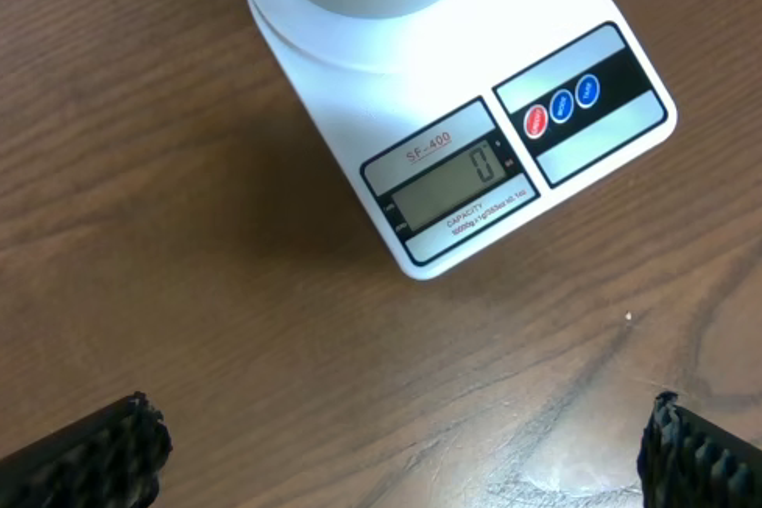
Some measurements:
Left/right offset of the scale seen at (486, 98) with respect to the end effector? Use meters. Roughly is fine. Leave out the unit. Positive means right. +0.04
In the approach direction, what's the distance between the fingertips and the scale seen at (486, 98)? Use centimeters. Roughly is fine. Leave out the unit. 17
